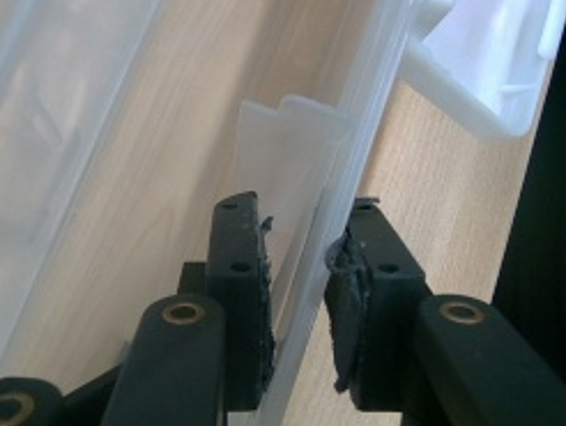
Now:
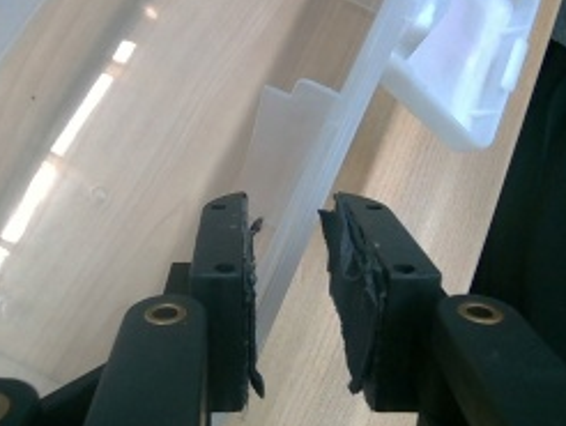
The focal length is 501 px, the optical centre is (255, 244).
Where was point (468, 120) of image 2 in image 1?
[497, 100]
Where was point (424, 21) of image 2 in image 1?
out of view
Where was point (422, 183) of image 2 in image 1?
[437, 157]
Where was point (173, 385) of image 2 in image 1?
on the gripper
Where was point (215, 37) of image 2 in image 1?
[184, 5]
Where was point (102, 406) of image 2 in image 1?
on the gripper
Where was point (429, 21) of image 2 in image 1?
out of view
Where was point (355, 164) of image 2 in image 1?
hidden
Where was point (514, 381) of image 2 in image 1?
on the gripper
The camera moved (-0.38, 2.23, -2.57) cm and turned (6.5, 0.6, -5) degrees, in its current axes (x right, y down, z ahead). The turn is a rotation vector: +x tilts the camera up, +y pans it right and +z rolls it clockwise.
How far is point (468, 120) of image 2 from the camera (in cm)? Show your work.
In image 1: (497, 100)
Lens distortion: small
With the camera's turn undone = (497, 100) rotated by (-6.5, -0.6, 5) degrees = (494, 181)
Shift in y = 181 − 120 = 61 px
Pixels from centre = 181 − 244 = -63 px
Depth = (focal length × move down − pixels from centre × move ahead) / shift = (501 × 2.23 − (-63) × (-2.57)) / 61 = (1117.23 − 161.91) / 61 = 955.32 / 61 = 15.7 cm
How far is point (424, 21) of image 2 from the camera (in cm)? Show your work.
In image 1: out of view, so can't triangulate
Depth ≈ 12.5 cm
